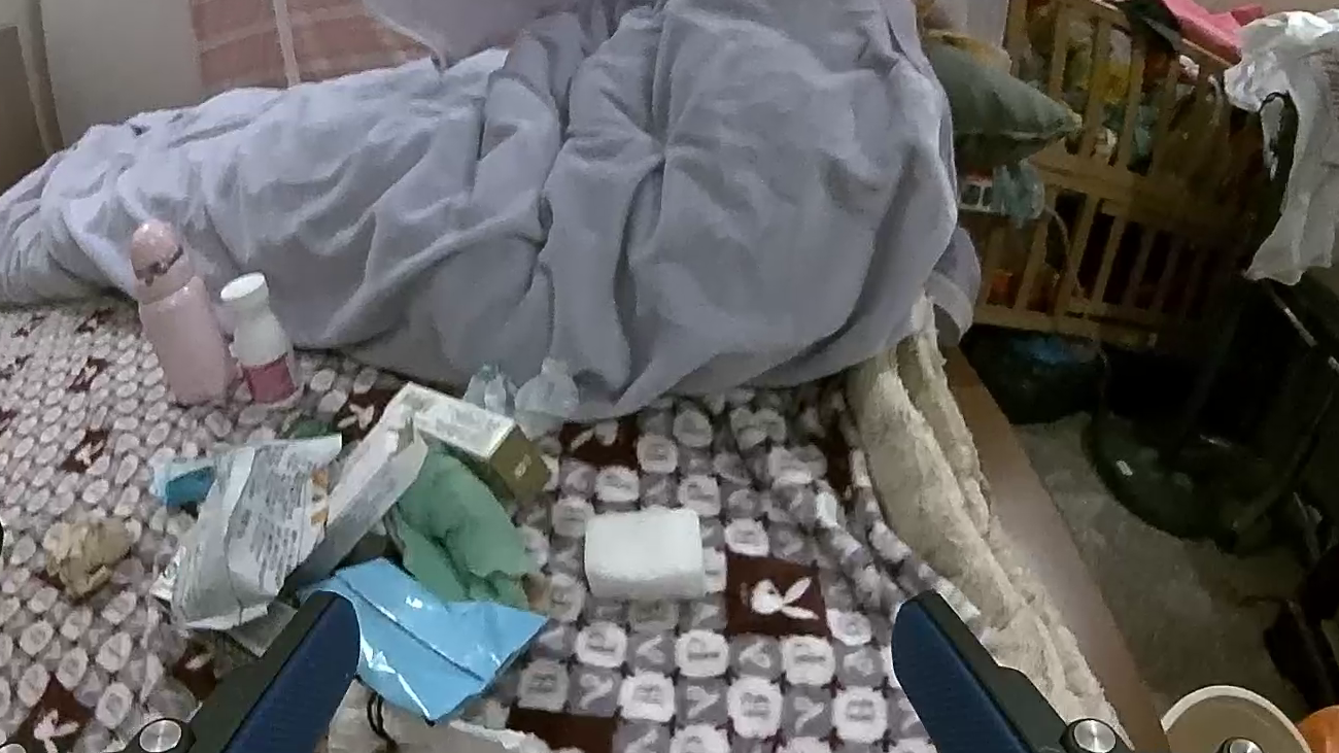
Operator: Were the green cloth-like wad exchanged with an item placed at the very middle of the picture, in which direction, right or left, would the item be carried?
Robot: Left
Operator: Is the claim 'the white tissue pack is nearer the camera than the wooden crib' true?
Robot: Yes
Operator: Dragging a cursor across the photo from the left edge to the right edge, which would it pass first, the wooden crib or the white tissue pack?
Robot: The white tissue pack
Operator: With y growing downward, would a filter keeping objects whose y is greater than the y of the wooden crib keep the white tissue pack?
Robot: Yes
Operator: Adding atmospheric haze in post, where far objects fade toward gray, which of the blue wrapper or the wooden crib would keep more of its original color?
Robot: The blue wrapper
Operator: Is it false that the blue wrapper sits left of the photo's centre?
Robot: No
